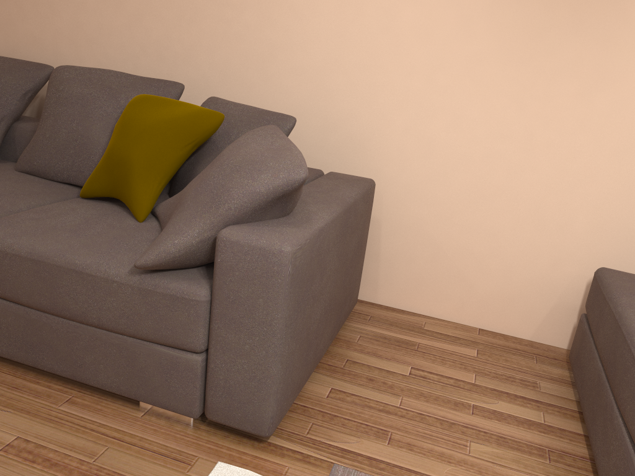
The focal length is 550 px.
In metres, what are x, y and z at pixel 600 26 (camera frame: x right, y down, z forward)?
(1.28, -0.96, 2.48)

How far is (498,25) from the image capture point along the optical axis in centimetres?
261

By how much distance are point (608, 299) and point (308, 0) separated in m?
2.02

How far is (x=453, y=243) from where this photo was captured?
116 inches

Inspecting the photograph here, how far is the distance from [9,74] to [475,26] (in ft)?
8.14

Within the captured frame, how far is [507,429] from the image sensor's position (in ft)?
7.12

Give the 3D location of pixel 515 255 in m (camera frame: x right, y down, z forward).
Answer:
(1.03, 0.09, 2.86)

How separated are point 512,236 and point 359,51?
1239 millimetres

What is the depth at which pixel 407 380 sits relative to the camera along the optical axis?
242 centimetres

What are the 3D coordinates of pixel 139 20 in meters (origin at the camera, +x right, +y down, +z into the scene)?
(-1.02, -1.25, 3.16)

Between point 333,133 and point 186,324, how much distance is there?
5.05ft

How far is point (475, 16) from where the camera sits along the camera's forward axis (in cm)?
263

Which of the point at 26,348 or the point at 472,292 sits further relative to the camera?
the point at 472,292

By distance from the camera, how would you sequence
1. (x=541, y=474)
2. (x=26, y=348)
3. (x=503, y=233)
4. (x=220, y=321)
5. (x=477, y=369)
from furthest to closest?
(x=503, y=233)
(x=477, y=369)
(x=26, y=348)
(x=541, y=474)
(x=220, y=321)

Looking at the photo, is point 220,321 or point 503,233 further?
point 503,233

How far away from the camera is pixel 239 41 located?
3.01 meters

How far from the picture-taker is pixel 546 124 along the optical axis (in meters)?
2.66

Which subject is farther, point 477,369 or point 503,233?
point 503,233

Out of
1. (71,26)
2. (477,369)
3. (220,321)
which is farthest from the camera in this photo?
(71,26)

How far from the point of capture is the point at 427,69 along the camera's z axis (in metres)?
2.75

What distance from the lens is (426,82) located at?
2.77m

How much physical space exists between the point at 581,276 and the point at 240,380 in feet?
6.21

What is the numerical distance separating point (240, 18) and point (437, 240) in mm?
1603
